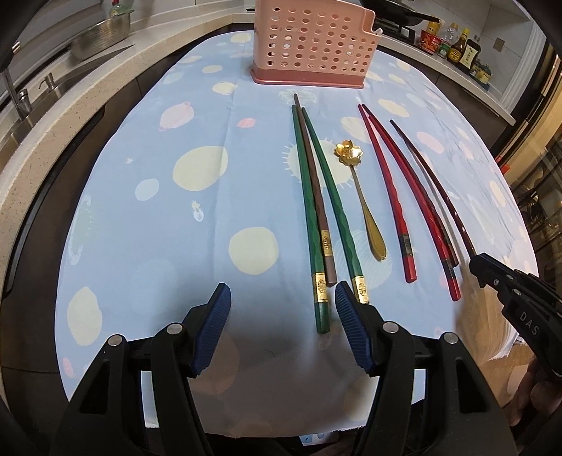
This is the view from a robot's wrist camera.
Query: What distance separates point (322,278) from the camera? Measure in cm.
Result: 14 cm
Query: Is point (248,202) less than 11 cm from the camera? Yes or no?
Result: no
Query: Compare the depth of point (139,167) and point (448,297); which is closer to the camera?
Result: point (448,297)
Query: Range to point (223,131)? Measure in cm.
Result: 20 cm
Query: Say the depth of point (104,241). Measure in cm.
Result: 14 cm
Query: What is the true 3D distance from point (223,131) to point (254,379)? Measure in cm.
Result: 21 cm
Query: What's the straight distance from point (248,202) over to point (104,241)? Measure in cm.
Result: 13 cm
